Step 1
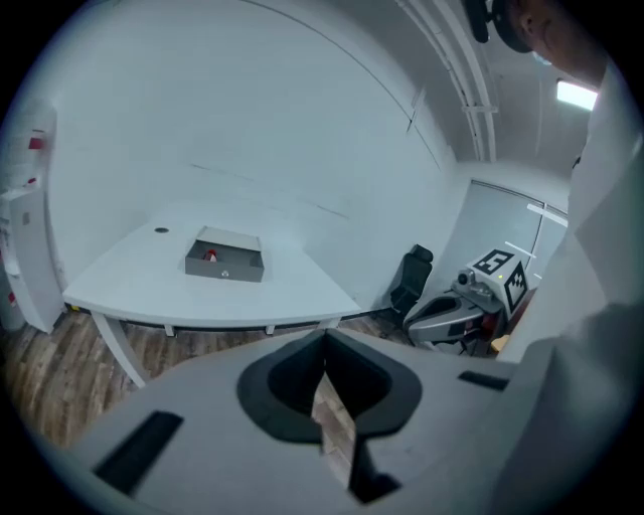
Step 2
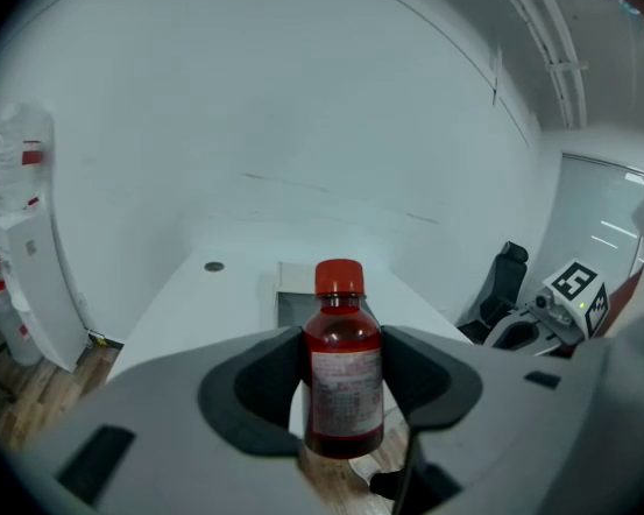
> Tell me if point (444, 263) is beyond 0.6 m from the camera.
Yes.
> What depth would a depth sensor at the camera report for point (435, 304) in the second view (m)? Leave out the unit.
1.170
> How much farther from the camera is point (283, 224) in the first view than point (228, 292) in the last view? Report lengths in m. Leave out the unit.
0.411
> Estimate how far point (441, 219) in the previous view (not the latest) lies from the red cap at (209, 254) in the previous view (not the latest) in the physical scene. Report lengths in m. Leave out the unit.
2.655
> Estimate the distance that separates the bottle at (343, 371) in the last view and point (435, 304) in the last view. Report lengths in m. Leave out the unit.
1.421
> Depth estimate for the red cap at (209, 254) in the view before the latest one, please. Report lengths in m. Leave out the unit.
0.431
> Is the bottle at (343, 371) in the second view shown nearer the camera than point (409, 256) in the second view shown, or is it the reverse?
bottle at (343, 371) in the second view shown
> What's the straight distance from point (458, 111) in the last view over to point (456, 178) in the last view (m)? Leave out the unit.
0.373
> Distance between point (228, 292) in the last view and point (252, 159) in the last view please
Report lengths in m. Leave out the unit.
0.424
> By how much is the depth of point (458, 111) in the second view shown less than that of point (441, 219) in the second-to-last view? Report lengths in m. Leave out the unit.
1.341
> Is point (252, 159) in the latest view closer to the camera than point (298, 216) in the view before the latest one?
Yes.
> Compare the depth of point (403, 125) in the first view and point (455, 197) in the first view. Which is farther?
point (455, 197) in the first view
